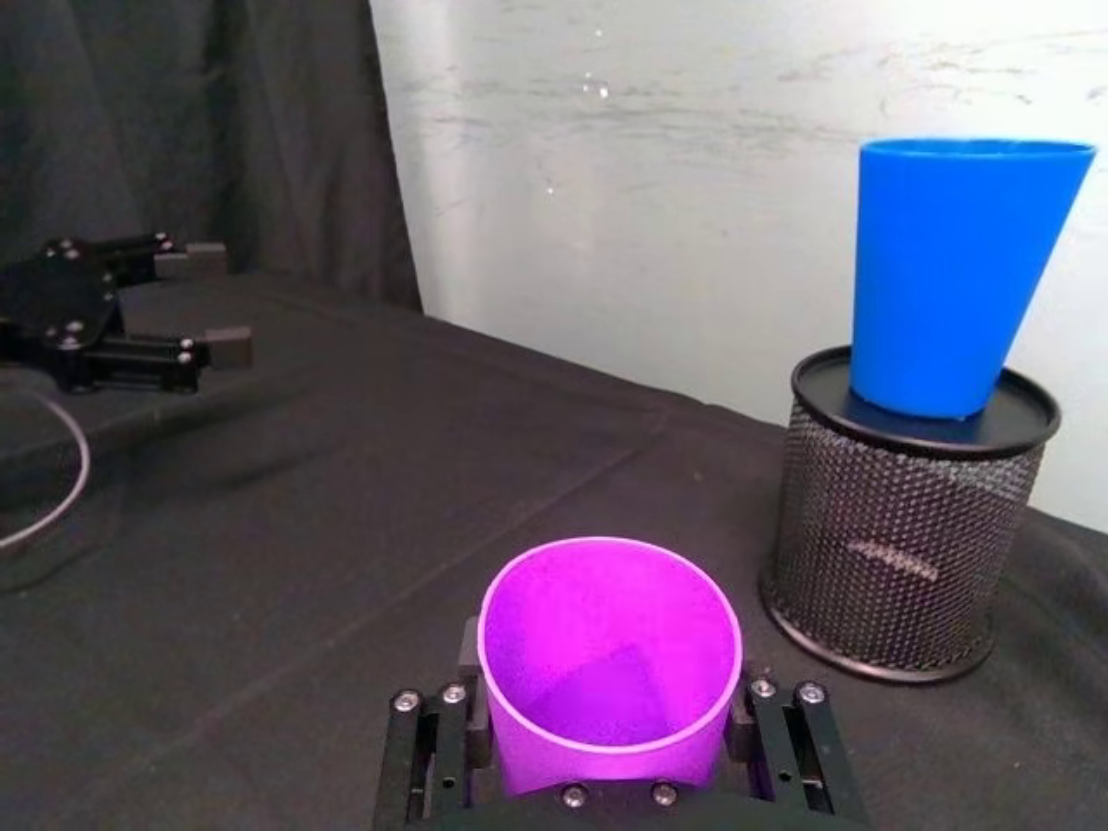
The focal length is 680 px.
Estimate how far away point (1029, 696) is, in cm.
23.6
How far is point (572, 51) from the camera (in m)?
0.772
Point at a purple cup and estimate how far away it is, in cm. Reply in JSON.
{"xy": [610, 641], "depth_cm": 16.2}
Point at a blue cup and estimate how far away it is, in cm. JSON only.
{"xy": [959, 217], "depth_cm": 19.1}
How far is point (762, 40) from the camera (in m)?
0.630
